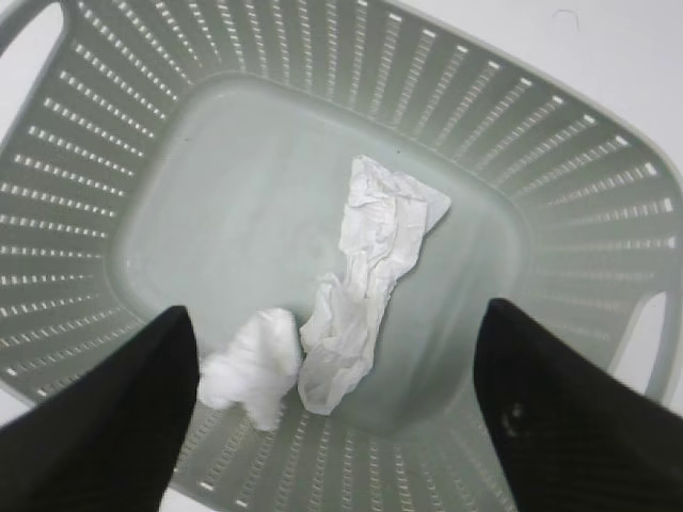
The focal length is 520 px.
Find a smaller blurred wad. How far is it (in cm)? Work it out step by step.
Position in the image: (251, 364)
Edges: (236, 403), (277, 308)
Apparent span = sqrt((277 - 236)^2 + (403 - 308)^2) = 103 px
True span: about 4.4 cm
Distance from the camera = focal length * true span / apparent span = 520 * 4.4 / 103 = 22.2 cm
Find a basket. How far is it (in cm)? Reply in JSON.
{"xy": [555, 192], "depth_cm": 21.3}
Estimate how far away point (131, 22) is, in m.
0.194
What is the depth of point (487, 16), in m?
0.253
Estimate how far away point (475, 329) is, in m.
0.239
